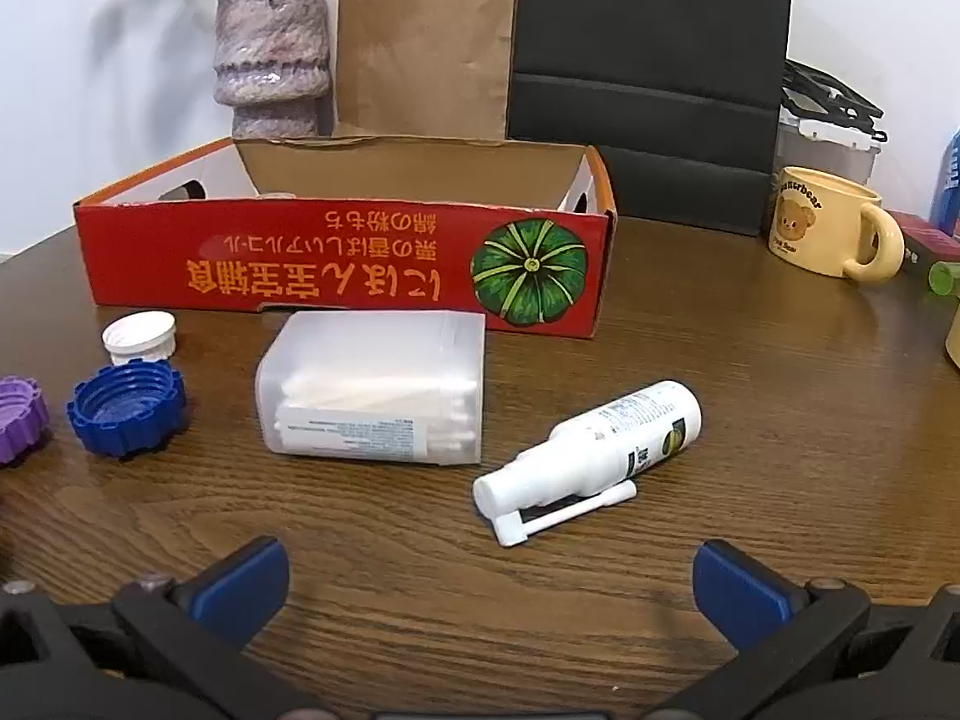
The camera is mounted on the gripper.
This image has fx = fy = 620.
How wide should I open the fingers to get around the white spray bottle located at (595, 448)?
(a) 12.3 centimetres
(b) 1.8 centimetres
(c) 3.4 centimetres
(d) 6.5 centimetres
(c)
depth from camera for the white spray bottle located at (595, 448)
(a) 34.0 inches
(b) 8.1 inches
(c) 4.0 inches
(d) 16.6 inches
(b)
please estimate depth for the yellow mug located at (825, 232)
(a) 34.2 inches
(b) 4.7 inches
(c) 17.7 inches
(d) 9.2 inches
(c)
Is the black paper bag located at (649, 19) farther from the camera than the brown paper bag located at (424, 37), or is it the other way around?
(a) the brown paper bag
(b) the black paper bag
(a)
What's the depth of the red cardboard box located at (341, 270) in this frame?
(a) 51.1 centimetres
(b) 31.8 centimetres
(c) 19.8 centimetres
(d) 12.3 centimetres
(b)
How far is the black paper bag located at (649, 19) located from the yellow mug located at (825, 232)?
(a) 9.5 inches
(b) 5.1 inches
(a)
